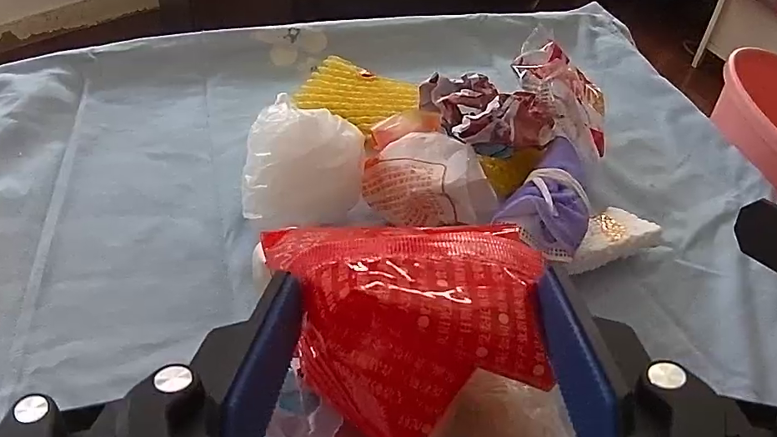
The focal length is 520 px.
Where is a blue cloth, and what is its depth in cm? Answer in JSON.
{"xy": [94, 240], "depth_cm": 21.5}
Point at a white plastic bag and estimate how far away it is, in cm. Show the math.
Position in the image: (303, 158)
Endpoints: (245, 157), (361, 168)
Apparent size = √((361 − 245)² + (168 − 157)²) = 117 px
Real size ≈ 5.3 cm
Depth = focal length × real size ÷ apparent size = 520 × 5.3 ÷ 117 = 23.6 cm
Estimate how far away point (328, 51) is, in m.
0.35
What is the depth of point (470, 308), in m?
0.11
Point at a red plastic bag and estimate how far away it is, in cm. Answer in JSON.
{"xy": [405, 308], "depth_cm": 10.7}
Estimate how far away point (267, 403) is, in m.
0.08
